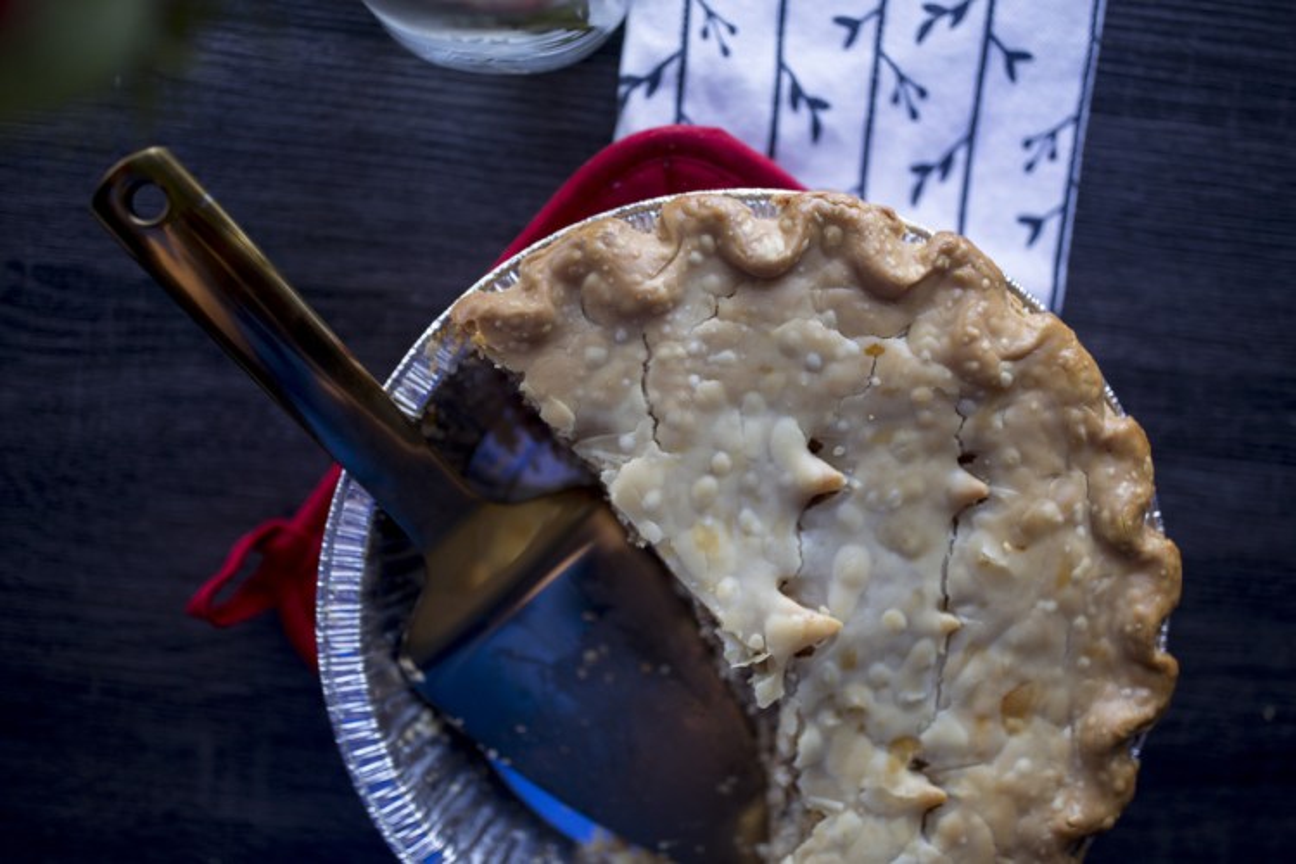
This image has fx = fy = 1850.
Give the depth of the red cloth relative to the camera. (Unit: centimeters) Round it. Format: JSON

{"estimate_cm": 55}

